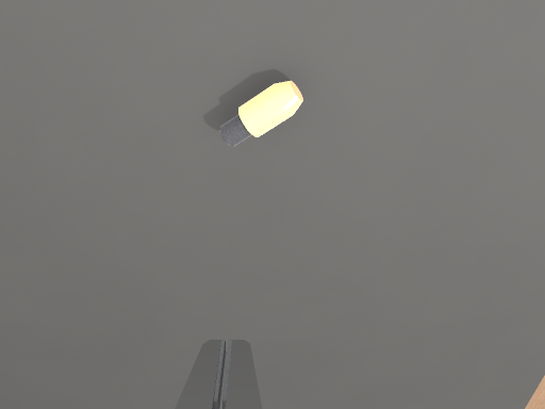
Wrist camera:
distance from camera to point <112, 112>?
1: 232 millimeters
2: 490 millimeters
Answer:
1
distance from camera to the plug at <262, 113>?
1: 118 millimeters
2: 218 millimeters
Answer:
2
distance from camera to point <43, 216>?
1: 1173 millimeters
2: 274 millimeters
3: 722 millimeters
4: 444 millimeters
Answer:
2
distance from camera to point <182, 186>?
1: 146 millimeters
2: 263 millimeters
3: 81 millimeters
Answer:
2
